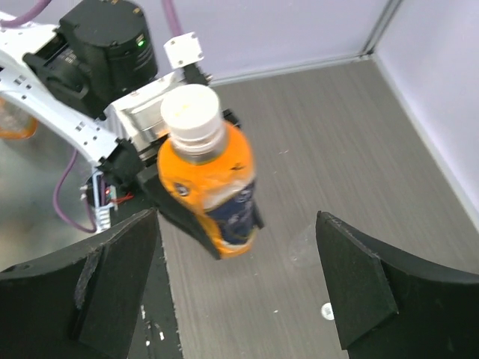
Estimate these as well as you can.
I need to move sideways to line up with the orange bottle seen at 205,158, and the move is 1.8 cm to the left.
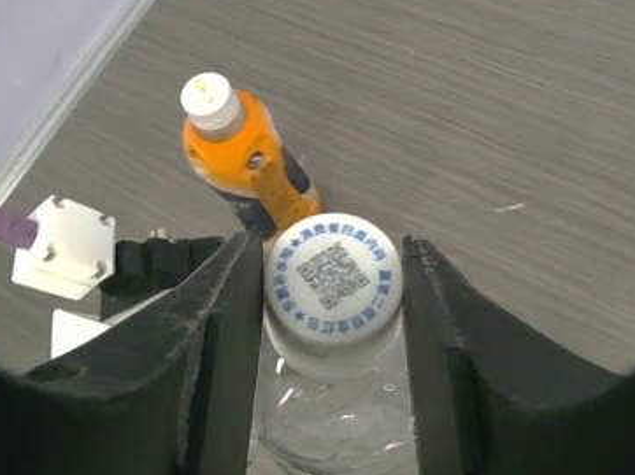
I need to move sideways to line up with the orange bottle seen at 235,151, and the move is 6.5 cm to the left.
